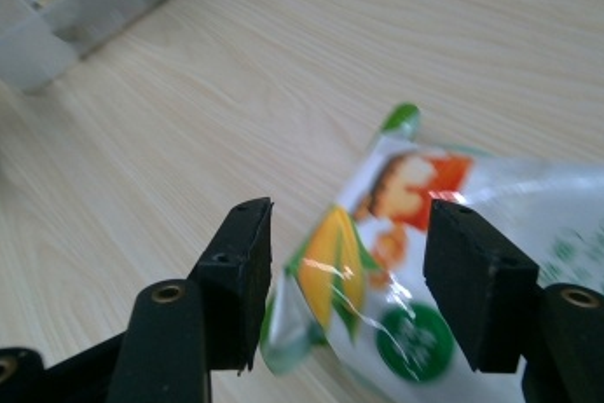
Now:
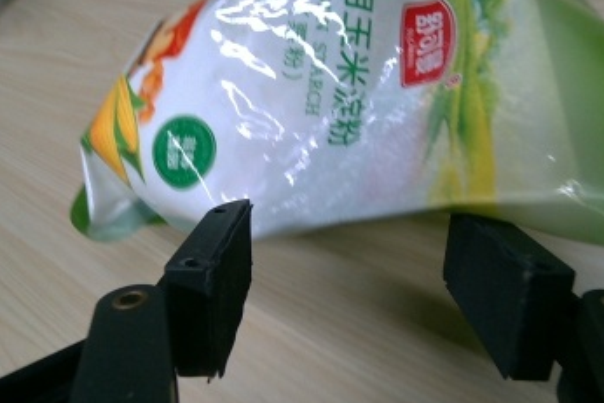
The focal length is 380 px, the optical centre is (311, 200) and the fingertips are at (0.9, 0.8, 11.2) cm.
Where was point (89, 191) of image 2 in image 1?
[276, 313]
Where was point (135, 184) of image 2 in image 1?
[337, 338]
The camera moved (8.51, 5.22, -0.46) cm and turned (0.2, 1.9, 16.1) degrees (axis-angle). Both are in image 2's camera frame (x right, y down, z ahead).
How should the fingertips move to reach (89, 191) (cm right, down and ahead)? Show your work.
In image 1: (276, 313)
Lens distortion: small
Without the rotation = (276, 313) rotated by (-0.2, -1.9, -16.1) degrees = (296, 322)
Parallax in x = 296 - 89 = 207 px
Pixels from centre = 296 - 311 = -15 px
Depth = (focal length × move right - pixels from centre × move ahead) / parallax = (380 × 8.51 - (-15) × (-0.46)) / 207 = (3233.8 - 6.9) / 207 = 3226.9 / 207 = 15.6 cm
Right of the camera = (x - centre x) × depth / focal length = (89 - 311) × 15.6 / 380 = -9.1 cm
Down from the camera = (y - centre y) × depth / focal length = (191 - 200) × 15.6 / 380 = -0.4 cm
From the fingertips = (right, down, depth) - fingertips = (-9.1, -0.4, 15.6) - (0.9, 0.8, 11.2) = (-10.0, -1.2, 4.4) cm
Between the fingers? no
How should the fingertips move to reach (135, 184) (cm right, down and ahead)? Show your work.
In image 1: (337, 338)
Lens distortion: small
Without the rotation = (337, 338) rotated by (-0.2, -1.9, -16.1) degrees = (362, 328)
Parallax in x = 362 - 135 = 227 px
Pixels from centre = 362 - 311 = 51 px
Depth = (focal length × move right - pixels from centre × move ahead) / parallax = (380 × 8.51 - 51 × (-0.46)) / 227 = (3233.8 - (-23.46)) / 227 = 3257.26 / 227 = 14.3 cm
Right of the camera = (x - centre x) × depth / focal length = (135 - 311) × 14.3 / 380 = -6.6 cm
Down from the camera = (y - centre y) × depth / focal length = (184 - 200) × 14.3 / 380 = -0.6 cm
From the fingertips = (right, down, depth) - fingertips = (-6.6, -0.6, 14.3) - (0.9, 0.8, 11.2) = (-7.5, -1.4, 3.1) cm
Between the fingers? no
